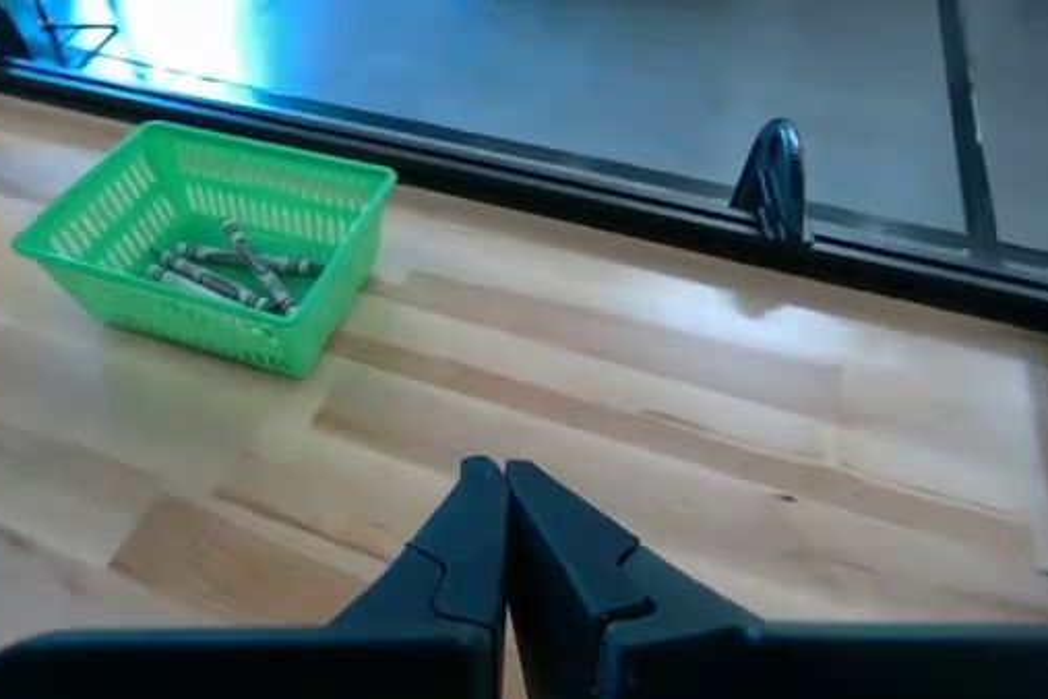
The breadth of the green bin is about 0.154 m.
In camera coordinates, the green bin has a depth of 0.382 m.
The distance from the camera to the grey crayon at pixel <265, 278> is 0.354 m.
